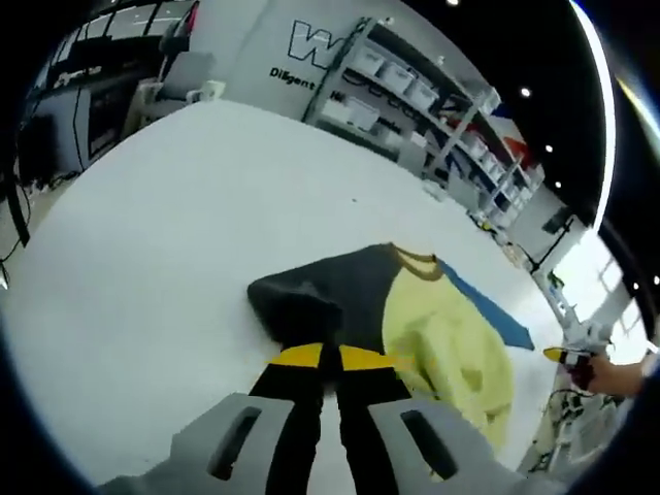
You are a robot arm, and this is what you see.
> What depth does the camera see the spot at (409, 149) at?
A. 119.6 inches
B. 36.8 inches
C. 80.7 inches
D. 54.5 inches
C
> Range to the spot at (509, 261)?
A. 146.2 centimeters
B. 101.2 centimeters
B
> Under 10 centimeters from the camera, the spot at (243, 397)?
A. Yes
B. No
A
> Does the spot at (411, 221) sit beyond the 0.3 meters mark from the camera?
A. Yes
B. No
A
